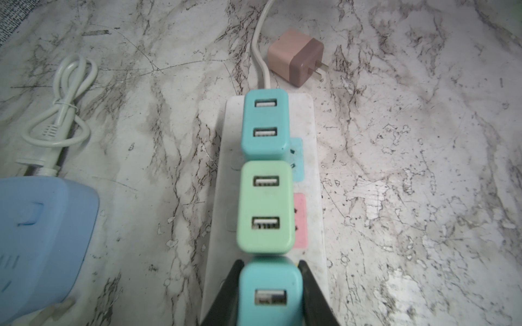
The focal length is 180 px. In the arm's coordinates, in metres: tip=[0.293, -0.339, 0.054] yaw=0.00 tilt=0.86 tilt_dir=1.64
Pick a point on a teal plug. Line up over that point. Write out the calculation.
Teal plug: pixel (270, 277)
Going straight down, the gripper lands at: (267, 269)
Error right in the image ≈ 0.004 m
Error up in the image ≈ 0.000 m
Image right, in the arm's axes = (cos(yaw), sin(yaw)) = (cos(0.00), sin(0.00)) = (1.000, 0.000)
Image up, in the arm's axes = (-sin(yaw), cos(yaw)) = (0.000, 1.000)
Move = error right × image right + error up × image up = 0.004 × (1.000, 0.000) + 0.000 × (0.000, 1.000) = (0.004, 0.000) m
Target = tip + move = (0.293, -0.339) + (0.004, 0.000) = (0.297, -0.339) m
Length of the move = √(0.004² + 0.000²) = 0.004 m
Already lined up (within 0.02 m)? 0.004 < 0.02, so yes
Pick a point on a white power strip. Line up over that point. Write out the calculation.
White power strip: pixel (305, 187)
Going straight down, the gripper lands at: (267, 269)
Error right in the image ≈ 0.025 m
Error up in the image ≈ 0.044 m
Image right, in the arm's axes = (cos(yaw), sin(yaw)) = (cos(0.00), sin(0.00)) = (1.000, 0.000)
Image up, in the arm's axes = (-sin(yaw), cos(yaw)) = (0.000, 1.000)
Move = error right × image right + error up × image up = 0.025 × (1.000, 0.000) + 0.044 × (0.000, 1.000) = (0.025, 0.044) m
Target = tip + move = (0.293, -0.339) + (0.025, 0.044) = (0.318, -0.295) m
Length of the move = √(0.025² + 0.044²) = 0.051 m
Already lined up (within 0.02 m)? 0.051 ≥ 0.02, so no
